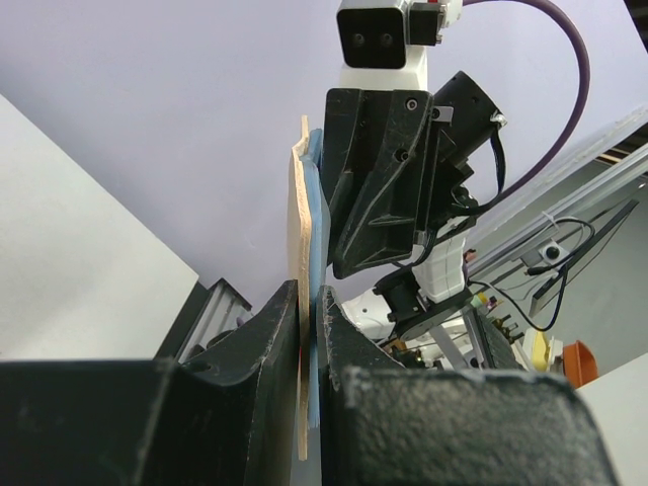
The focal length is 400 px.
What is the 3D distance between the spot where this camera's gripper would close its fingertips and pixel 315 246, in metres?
0.027

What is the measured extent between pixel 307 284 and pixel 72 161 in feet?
2.384

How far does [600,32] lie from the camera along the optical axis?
70.8cm

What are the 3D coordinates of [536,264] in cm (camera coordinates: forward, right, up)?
(75.3, 40.8, -3.3)

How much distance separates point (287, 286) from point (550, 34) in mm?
808

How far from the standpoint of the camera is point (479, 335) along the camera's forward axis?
0.645 meters

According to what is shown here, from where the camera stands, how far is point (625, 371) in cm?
209.5

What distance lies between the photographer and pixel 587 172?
0.823 m

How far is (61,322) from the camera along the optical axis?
490mm

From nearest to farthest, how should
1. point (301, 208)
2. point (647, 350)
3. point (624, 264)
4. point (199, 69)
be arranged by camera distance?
1. point (301, 208)
2. point (199, 69)
3. point (647, 350)
4. point (624, 264)

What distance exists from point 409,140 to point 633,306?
3365 millimetres

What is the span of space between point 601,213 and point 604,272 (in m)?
2.877

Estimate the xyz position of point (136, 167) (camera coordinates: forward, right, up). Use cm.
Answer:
(74.6, -35.0, 15.1)

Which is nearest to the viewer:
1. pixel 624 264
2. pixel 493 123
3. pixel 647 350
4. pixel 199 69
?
pixel 493 123

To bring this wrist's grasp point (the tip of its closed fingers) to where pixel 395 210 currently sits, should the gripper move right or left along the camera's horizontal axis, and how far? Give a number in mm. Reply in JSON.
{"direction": "right", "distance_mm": 50}

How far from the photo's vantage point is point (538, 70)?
0.728 meters

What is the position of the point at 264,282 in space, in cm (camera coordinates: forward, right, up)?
(86.2, -12.3, -7.7)

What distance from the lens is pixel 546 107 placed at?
759 millimetres

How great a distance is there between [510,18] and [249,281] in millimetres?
700

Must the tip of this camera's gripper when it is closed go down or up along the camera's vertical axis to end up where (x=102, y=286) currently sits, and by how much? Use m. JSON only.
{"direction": "down", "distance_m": 0.039}

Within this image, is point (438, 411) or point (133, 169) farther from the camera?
point (133, 169)

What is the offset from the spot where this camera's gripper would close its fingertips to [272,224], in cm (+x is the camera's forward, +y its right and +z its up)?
(66.1, -9.5, 6.4)

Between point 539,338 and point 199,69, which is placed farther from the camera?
point 539,338

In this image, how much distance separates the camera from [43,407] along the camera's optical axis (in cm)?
3.2

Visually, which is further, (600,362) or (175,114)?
(600,362)

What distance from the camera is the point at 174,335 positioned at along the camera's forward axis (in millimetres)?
641

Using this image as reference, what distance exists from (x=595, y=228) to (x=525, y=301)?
0.193m
